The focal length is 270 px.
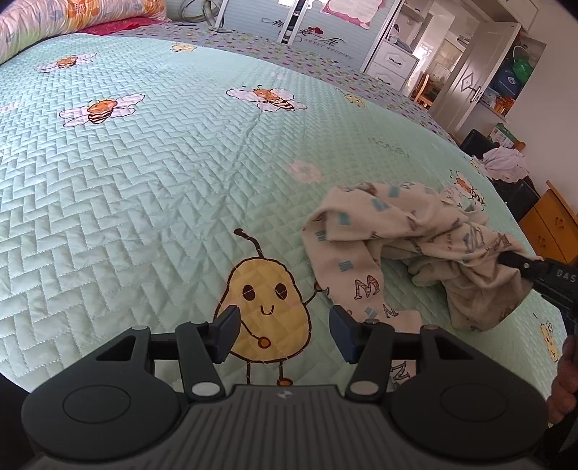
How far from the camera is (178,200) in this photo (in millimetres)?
242

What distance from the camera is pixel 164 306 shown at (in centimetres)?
17.3

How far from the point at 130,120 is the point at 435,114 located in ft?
11.131

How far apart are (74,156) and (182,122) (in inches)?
6.45

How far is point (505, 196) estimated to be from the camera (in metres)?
1.133

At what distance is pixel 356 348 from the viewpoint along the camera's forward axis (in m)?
0.094

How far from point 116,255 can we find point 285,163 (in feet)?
0.786

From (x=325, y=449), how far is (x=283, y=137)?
413 millimetres

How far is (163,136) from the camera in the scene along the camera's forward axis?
0.303 metres

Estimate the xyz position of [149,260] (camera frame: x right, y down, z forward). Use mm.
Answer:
(-105, 11, 192)

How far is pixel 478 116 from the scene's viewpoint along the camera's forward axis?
6.325 ft

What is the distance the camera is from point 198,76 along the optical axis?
48.4cm

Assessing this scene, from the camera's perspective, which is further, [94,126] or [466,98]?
[466,98]

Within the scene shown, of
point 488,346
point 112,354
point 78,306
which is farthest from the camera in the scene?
point 488,346

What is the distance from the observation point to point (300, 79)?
71.7cm

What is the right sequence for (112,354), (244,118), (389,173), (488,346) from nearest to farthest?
(112,354), (488,346), (244,118), (389,173)

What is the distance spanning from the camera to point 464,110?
1990 millimetres

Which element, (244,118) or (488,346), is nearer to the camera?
(488,346)

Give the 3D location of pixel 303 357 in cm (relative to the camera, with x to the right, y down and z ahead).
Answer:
(1.4, 8.0, 18.3)

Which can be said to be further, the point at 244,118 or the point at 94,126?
the point at 244,118

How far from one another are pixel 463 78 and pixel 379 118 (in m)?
2.685

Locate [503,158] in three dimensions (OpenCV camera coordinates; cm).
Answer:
(159.4, -64.1, 139.7)

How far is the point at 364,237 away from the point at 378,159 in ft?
1.088
